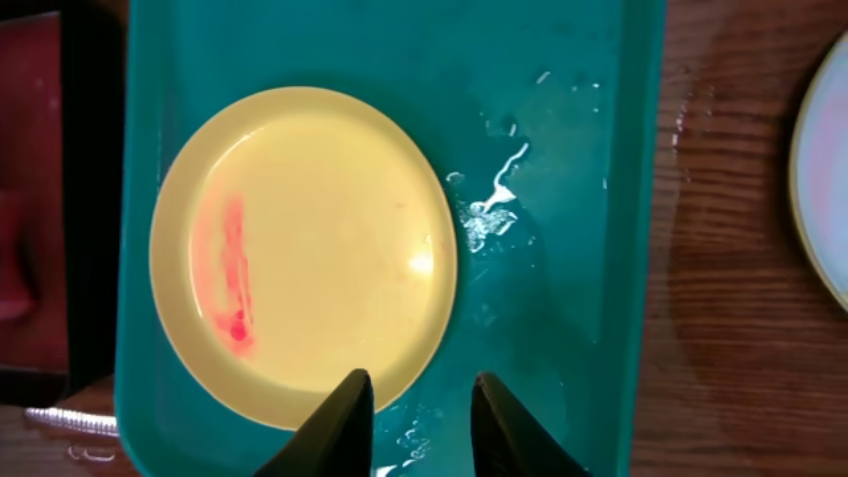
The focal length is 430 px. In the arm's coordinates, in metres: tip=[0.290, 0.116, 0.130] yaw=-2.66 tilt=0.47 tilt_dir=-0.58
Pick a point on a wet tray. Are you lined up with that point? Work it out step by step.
Wet tray: at (557, 133)
Going straight down, the gripper lands at: (482, 298)
Offset right in the picture: about 0.036 m
Offset up in the picture: about 0.085 m
Picture right, in the arm's axes = (cos(yaw), sin(yaw)) = (cos(-2.66), sin(-2.66)) = (-0.886, -0.463)
Picture up, in the arm's axes = (-sin(yaw), cos(yaw)) = (0.463, -0.886)
Move = offset right * picture right + offset up * picture up = 0.036 * (-0.886, -0.463) + 0.085 * (0.463, -0.886) = (0.007, -0.092) m
Goal = tip + move = (0.290, 0.116) + (0.007, -0.092) = (0.297, 0.024) m
Distance to move = sqrt(0.007^2 + (-0.092)^2) = 0.092 m
Lined up (within 0.02 m)? 0.092 >= 0.02, so no
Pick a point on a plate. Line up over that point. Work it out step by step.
Plate: at (305, 252)
Going straight down, the gripper lands at: (482, 298)
Offset right in the picture: about -0.102 m
Offset up in the picture: about 0.023 m
Picture right, in the arm's axes = (cos(yaw), sin(yaw)) = (cos(-2.66), sin(-2.66)) = (-0.886, -0.463)
Picture up, in the arm's axes = (-sin(yaw), cos(yaw)) = (0.463, -0.886)
Move = offset right * picture right + offset up * picture up = -0.102 * (-0.886, -0.463) + 0.023 * (0.463, -0.886) = (0.101, 0.027) m
Goal = tip + move = (0.290, 0.116) + (0.101, 0.027) = (0.391, 0.143) m
Distance to move = sqrt(0.101^2 + 0.027^2) = 0.105 m
Already lined up (within 0.02 m)? 0.105 >= 0.02, so no
